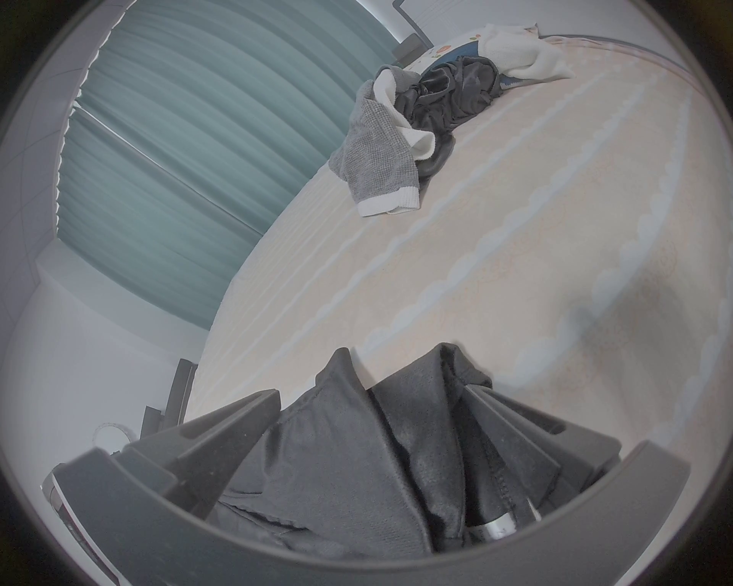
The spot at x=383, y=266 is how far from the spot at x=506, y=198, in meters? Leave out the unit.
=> 0.126
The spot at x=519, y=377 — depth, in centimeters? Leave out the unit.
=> 8.0
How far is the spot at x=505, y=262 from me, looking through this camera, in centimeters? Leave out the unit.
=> 11.3
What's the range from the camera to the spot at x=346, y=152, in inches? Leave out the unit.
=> 9.3
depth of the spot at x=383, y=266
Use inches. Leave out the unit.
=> 7.6
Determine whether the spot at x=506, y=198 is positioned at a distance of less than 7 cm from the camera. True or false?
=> false
